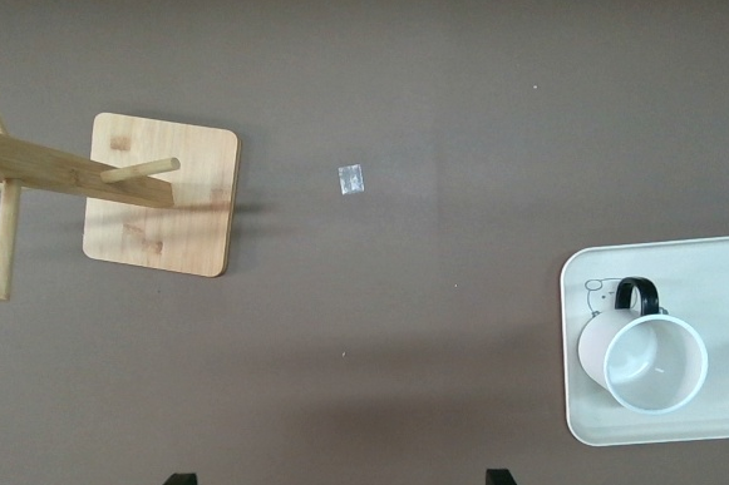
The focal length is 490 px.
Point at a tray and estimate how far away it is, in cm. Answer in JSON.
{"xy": [713, 281], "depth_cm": 51.9}
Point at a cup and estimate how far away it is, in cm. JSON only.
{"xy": [643, 355], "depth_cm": 53.0}
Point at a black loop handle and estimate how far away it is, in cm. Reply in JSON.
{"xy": [649, 296], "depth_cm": 46.0}
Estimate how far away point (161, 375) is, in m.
0.56
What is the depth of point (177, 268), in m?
0.54
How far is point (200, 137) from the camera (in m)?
0.53
